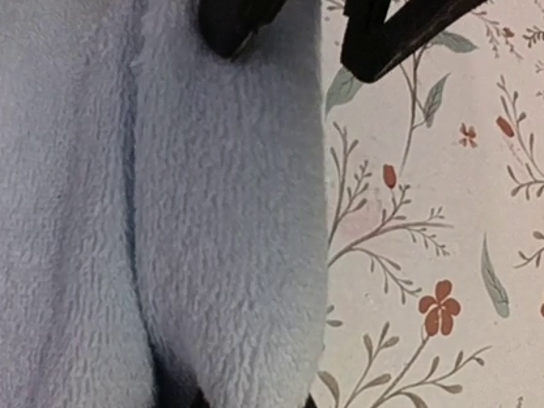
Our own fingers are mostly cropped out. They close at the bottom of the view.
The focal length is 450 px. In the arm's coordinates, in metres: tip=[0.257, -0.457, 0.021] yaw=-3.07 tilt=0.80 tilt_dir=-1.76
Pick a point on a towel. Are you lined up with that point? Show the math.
Towel: pixel (83, 207)
Spot straight below the gripper: (235, 393)
Gap right in the picture ≈ -0.041 m
Gap up in the picture ≈ 0.046 m
Picture right, in the arm's axes = (cos(yaw), sin(yaw)) = (cos(-3.07), sin(-3.07)) = (-0.997, -0.072)
Picture up, in the arm's axes = (-sin(yaw), cos(yaw)) = (0.072, -0.997)
Move = gap right * picture right + gap up * picture up = -0.041 * (-0.997, -0.072) + 0.046 * (0.072, -0.997) = (0.044, -0.043) m
New position = tip + move = (0.257, -0.457) + (0.044, -0.043) = (0.301, -0.500) m
Distance to move = sqrt(0.044^2 + (-0.043)^2) = 0.062 m
Lined up (within 0.02 m)? 0.062 >= 0.02, so no
